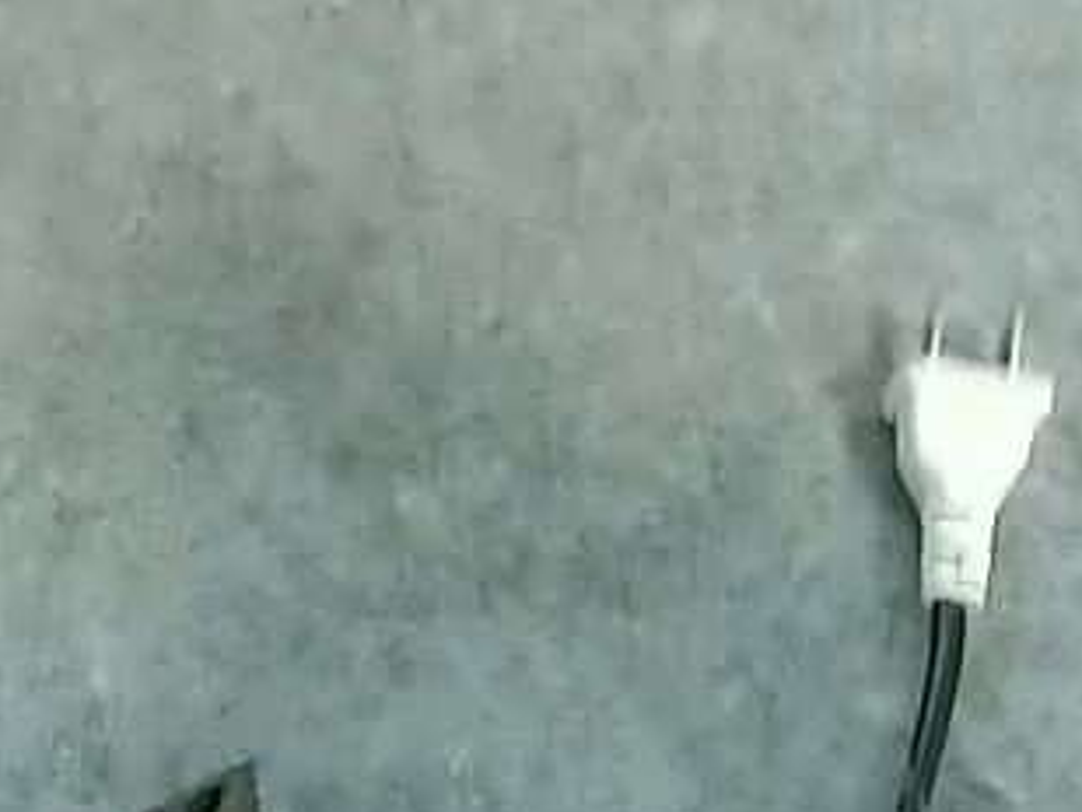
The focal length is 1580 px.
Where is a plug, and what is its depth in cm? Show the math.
Pixel: (968, 421)
Edges: (898, 433), (1017, 474)
Span in pixels = sqrt((1017 - 898)^2 + (474 - 433)^2) = 126 px
True span: about 1.9 cm
Distance from the camera = focal length * true span / span in pixels = 1580 * 1.9 / 126 = 23.8 cm
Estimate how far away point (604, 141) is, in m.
0.29
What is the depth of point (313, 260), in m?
0.28
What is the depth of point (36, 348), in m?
0.27
